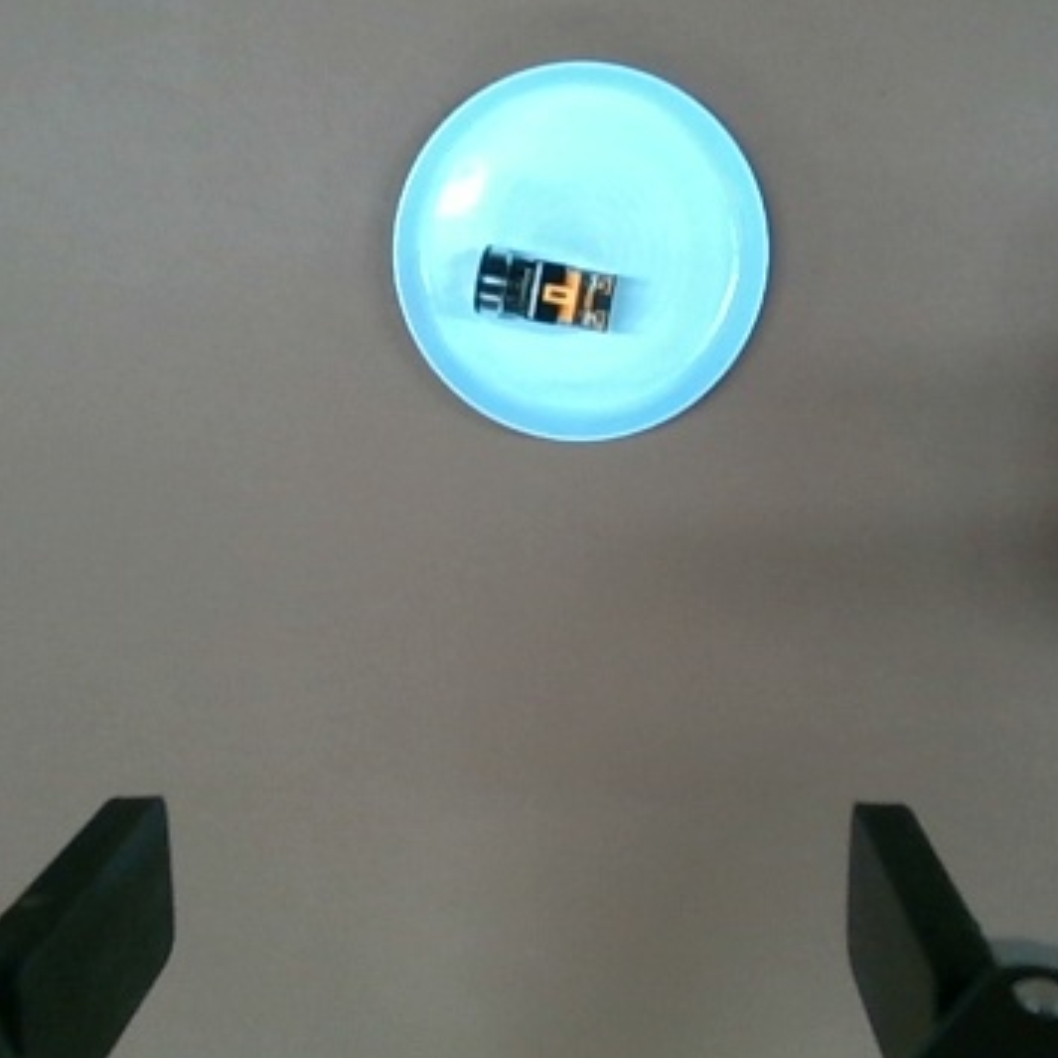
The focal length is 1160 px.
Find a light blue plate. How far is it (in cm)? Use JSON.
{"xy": [588, 165], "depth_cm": 57.8}
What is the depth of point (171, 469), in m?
0.605
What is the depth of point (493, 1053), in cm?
65.5
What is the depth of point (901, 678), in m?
0.622
